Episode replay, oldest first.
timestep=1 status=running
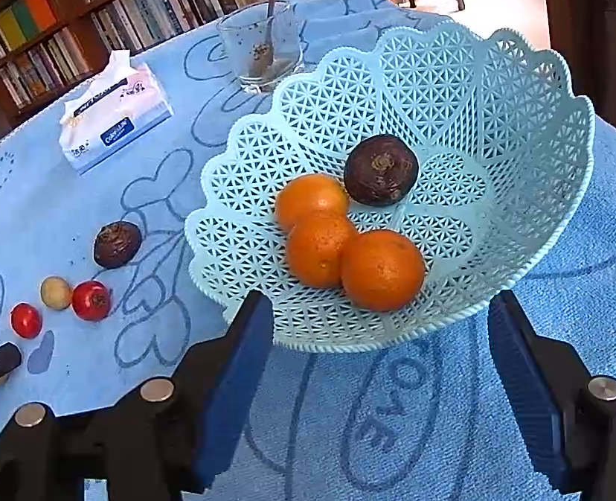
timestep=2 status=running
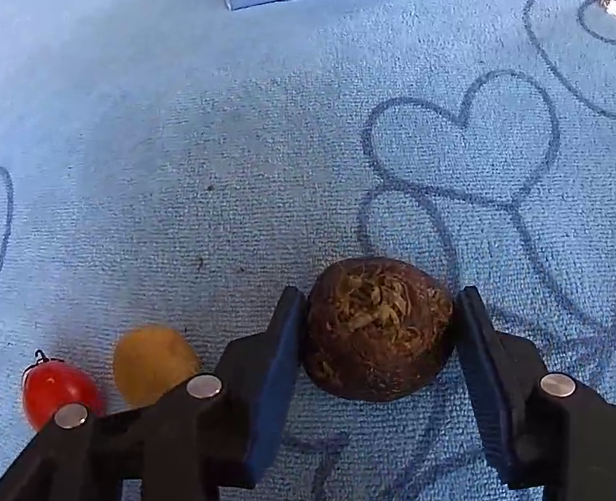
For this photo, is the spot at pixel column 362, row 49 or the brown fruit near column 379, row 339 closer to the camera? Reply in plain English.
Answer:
Between the brown fruit near column 379, row 339 and the spot at pixel column 362, row 49, the nearer to the camera turns out to be the brown fruit near column 379, row 339.
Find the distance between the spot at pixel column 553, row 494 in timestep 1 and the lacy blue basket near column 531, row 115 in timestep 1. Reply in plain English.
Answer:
A string stretched from the spot at pixel column 553, row 494 in timestep 1 to the lacy blue basket near column 531, row 115 in timestep 1 would measure 184mm.
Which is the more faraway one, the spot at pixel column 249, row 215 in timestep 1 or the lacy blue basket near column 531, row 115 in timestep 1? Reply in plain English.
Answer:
Of the spot at pixel column 249, row 215 in timestep 1 and the lacy blue basket near column 531, row 115 in timestep 1, the one with the larger depth is the spot at pixel column 249, row 215 in timestep 1.
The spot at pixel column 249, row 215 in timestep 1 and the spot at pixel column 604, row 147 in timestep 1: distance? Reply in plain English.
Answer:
The spot at pixel column 249, row 215 in timestep 1 and the spot at pixel column 604, row 147 in timestep 1 sit about 206mm from each other.
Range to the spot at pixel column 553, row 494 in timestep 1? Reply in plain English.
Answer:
The z-distance from the camera to the spot at pixel column 553, row 494 in timestep 1 is 128mm.
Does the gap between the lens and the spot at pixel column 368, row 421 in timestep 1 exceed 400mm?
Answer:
no
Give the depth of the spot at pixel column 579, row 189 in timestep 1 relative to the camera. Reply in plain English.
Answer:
Along the camera's viewing axis, the spot at pixel column 579, row 189 in timestep 1 is 144mm out.
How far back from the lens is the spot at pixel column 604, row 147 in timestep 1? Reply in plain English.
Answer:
The spot at pixel column 604, row 147 in timestep 1 is at a depth of 197mm.
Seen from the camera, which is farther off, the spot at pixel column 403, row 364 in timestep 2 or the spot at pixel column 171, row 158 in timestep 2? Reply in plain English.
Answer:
When the spot at pixel column 403, row 364 in timestep 2 and the spot at pixel column 171, row 158 in timestep 2 are compared by camera distance, the farther is the spot at pixel column 171, row 158 in timestep 2.
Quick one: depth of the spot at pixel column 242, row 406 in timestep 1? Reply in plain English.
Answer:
The scene depth at the spot at pixel column 242, row 406 in timestep 1 is 96mm.
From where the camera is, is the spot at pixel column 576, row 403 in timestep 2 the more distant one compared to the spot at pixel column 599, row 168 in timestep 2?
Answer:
no
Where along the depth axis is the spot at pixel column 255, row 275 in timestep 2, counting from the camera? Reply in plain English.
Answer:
The spot at pixel column 255, row 275 in timestep 2 has a depth from the camera of 142mm.
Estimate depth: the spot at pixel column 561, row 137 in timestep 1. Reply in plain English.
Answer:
The spot at pixel column 561, row 137 in timestep 1 is at a depth of 186mm.
